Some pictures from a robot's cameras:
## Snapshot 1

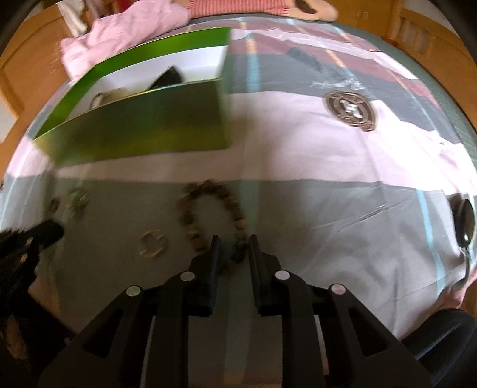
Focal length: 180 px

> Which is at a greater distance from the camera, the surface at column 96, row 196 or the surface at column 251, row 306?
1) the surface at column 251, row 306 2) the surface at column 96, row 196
2
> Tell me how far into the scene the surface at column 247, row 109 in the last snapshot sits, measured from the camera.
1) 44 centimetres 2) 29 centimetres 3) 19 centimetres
3
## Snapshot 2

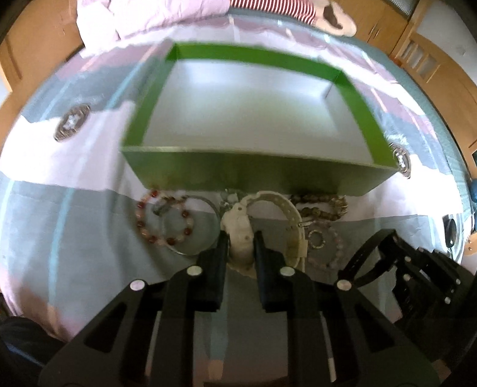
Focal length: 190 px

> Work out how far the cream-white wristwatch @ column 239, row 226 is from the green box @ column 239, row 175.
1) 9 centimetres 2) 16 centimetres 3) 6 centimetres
3
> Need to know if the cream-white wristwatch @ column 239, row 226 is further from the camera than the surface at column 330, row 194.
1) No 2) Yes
1
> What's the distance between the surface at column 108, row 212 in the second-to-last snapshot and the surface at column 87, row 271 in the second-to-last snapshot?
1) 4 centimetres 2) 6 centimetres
2
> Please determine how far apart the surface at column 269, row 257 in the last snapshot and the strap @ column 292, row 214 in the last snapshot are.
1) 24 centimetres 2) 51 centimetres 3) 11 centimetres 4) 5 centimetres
4
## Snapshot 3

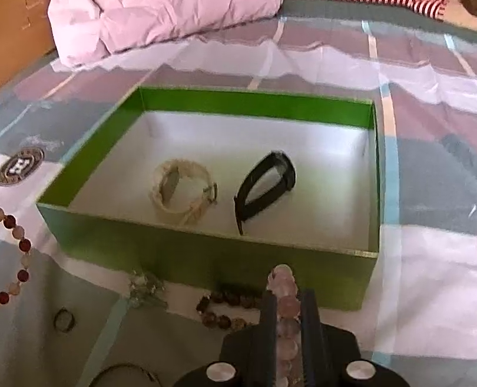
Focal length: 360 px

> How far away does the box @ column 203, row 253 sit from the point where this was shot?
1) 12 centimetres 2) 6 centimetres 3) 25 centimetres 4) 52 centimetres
3
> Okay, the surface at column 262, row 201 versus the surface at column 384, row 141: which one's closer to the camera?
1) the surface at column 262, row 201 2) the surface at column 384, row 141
1
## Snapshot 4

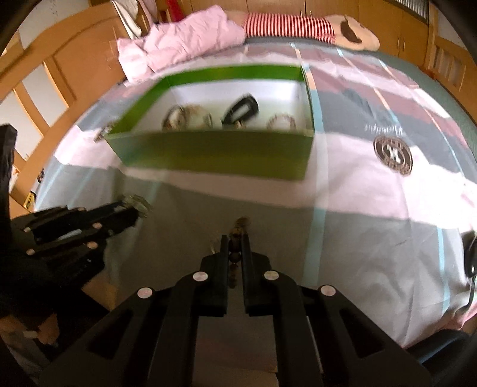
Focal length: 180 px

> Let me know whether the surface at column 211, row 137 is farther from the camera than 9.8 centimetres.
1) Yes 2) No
1
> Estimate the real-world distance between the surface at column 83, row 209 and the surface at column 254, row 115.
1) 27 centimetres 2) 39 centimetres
1
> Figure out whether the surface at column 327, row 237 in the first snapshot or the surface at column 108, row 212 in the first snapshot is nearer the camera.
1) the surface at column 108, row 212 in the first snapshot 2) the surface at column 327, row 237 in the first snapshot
2
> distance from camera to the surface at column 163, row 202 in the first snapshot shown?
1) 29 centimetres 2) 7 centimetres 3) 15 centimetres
3
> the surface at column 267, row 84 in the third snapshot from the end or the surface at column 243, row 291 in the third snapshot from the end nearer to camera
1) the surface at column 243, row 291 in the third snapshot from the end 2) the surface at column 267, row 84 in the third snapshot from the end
1
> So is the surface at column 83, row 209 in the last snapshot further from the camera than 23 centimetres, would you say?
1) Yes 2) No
2
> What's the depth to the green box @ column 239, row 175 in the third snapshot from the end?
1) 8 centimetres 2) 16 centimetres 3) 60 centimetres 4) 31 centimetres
2
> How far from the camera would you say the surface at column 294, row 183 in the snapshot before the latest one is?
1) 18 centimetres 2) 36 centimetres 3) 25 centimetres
2
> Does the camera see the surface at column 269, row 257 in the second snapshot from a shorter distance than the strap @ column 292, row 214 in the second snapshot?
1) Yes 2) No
1
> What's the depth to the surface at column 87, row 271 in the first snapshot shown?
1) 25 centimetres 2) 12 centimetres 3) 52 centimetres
2
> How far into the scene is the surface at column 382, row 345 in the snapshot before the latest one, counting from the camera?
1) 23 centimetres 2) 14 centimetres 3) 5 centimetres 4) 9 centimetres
1
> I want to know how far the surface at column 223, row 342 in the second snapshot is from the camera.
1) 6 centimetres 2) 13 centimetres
2
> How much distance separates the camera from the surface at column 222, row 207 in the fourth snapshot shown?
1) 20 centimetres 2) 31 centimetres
1
